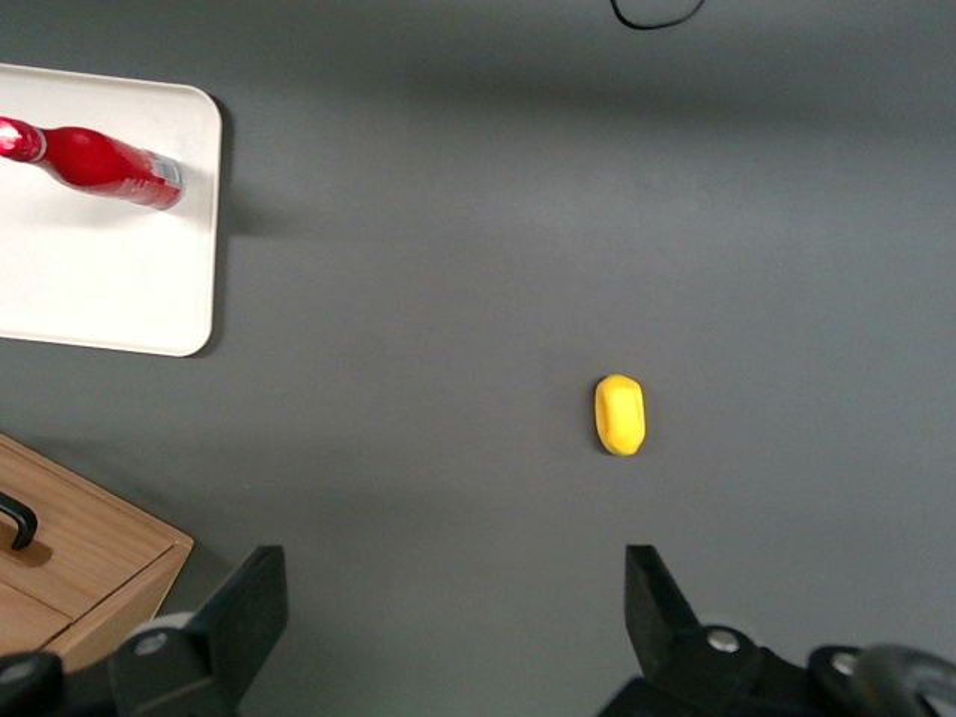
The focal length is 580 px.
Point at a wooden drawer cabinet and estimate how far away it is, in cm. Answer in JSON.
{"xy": [75, 575], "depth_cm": 49.5}
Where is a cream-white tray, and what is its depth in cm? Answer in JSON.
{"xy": [88, 284], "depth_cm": 58.7}
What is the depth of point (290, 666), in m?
0.645
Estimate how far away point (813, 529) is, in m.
0.628
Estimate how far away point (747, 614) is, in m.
0.640
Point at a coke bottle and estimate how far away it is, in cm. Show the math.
Position in the image: (91, 163)
Edges: (79, 190), (98, 132)
Size in the image = √((98 − 79)² + (190 − 132)²) = 61 px
Real size ≈ 4.9 cm
Distance from the camera = focal length × real size ÷ size in the image = 580 × 4.9 ÷ 61 = 46.6 cm
